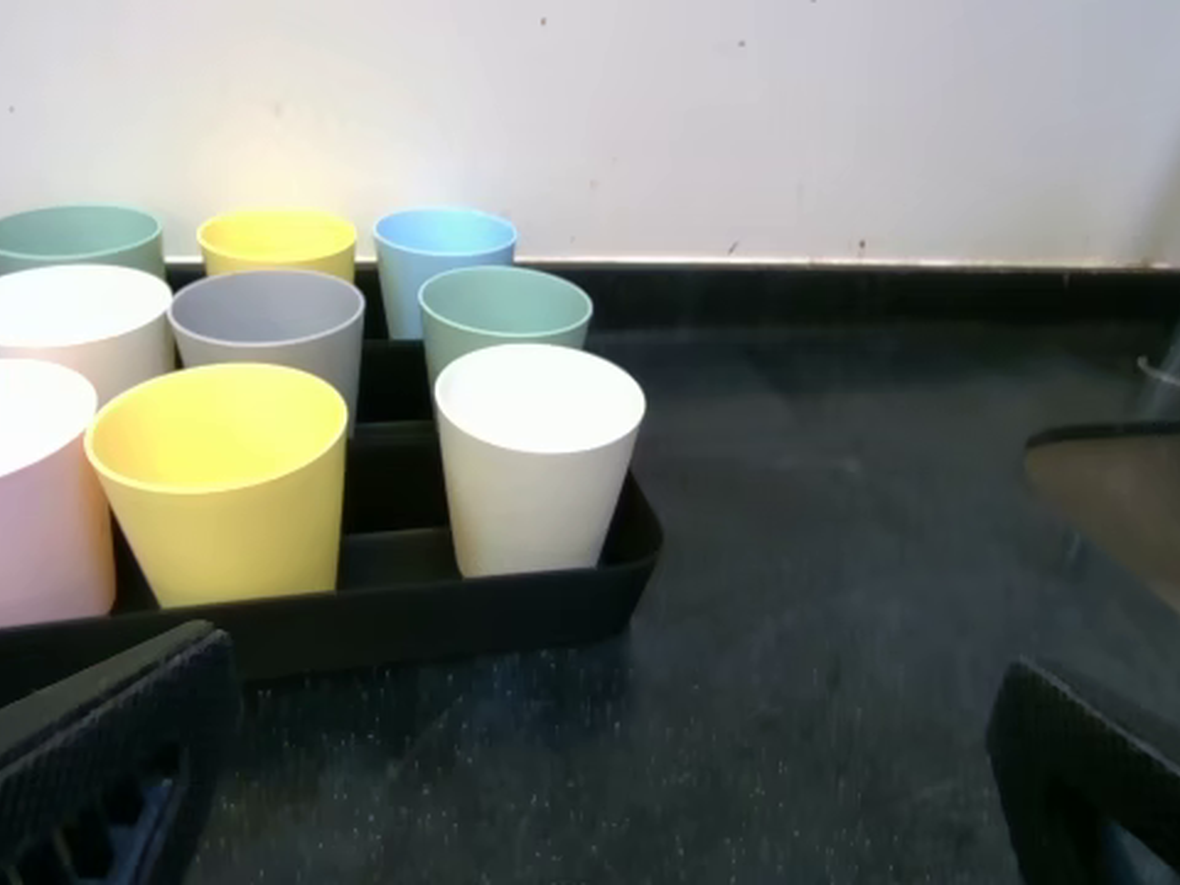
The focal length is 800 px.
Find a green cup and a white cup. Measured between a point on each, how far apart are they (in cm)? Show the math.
Green cup: at (487, 306), depth ≈ 38.9 cm
White cup: at (537, 404), depth ≈ 32.2 cm
Offset across the image ≈ 5.8 cm
Depth offset = 38.9 - 32.2 = 6.7 cm
Total distance = √(offset across the image² + depth offset²) = √(5.8² + 6.7²) = 8.9 cm
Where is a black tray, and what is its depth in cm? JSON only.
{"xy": [406, 613], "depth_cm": 27.2}
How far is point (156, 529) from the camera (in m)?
0.232
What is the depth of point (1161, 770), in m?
0.071
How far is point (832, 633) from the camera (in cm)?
32.8
